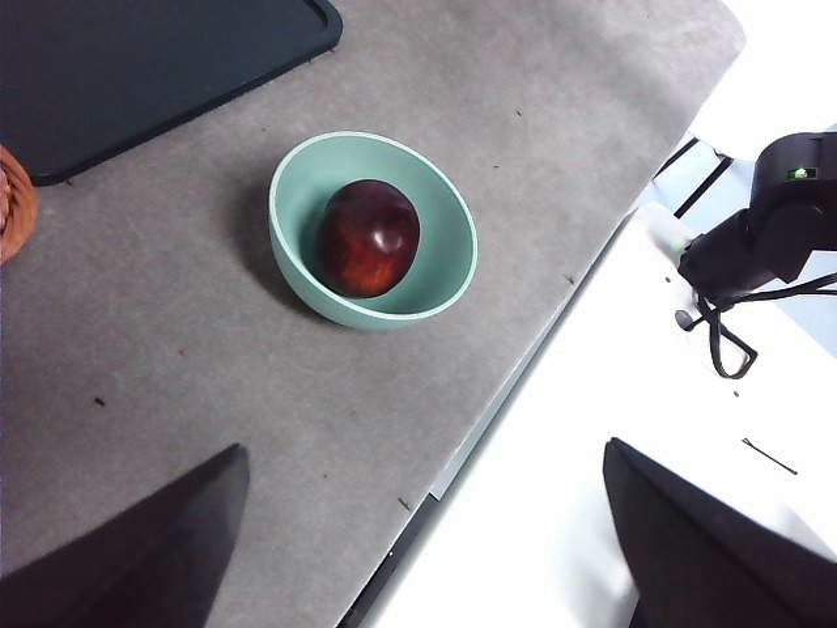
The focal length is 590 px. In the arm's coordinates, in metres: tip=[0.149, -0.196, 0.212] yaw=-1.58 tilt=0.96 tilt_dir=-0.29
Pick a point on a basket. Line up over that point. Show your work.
Basket: at (18, 199)
Going straight down, the gripper lands at: (274, 582)
Offset right in the picture ≈ -0.132 m
Offset up in the picture ≈ 0.126 m
Picture right, in the arm's axes = (cos(yaw), sin(yaw)) = (cos(-1.58), sin(-1.58)) = (-0.009, -1.000)
Picture up, in the arm's axes = (-sin(yaw), cos(yaw)) = (1.000, -0.009)
Move = offset right · picture right + offset up · picture up = -0.132 · (-0.009, -1.000) + 0.126 · (1.000, -0.009) = (0.127, 0.131) m
Goal = tip + move = (0.149, -0.196) + (0.127, 0.131) = (0.276, -0.065) m
Length of the move = √(0.127² + 0.131²) = 0.182 m
Lined up to begin with (within 0.02 m)? 0.182 ≥ 0.02, so no
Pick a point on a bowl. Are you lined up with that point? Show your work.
Bowl: at (332, 160)
Going straight down, the gripper lands at: (274, 582)
Offset right in the picture ≈ -0.004 m
Offset up in the picture ≈ 0.227 m
Picture right, in the arm's axes = (cos(yaw), sin(yaw)) = (cos(-1.58), sin(-1.58)) = (-0.009, -1.000)
Picture up, in the arm's axes = (-sin(yaw), cos(yaw)) = (1.000, -0.009)
Move = offset right · picture right + offset up · picture up = -0.004 · (-0.009, -1.000) + 0.227 · (1.000, -0.009) = (0.227, 0.002) m
Goal = tip + move = (0.149, -0.196) + (0.227, 0.002) = (0.376, -0.194) m
Length of the move = √(0.227² + 0.002²) = 0.227 m
Lined up (within 0.02 m)? 0.227 ≥ 0.02, so no
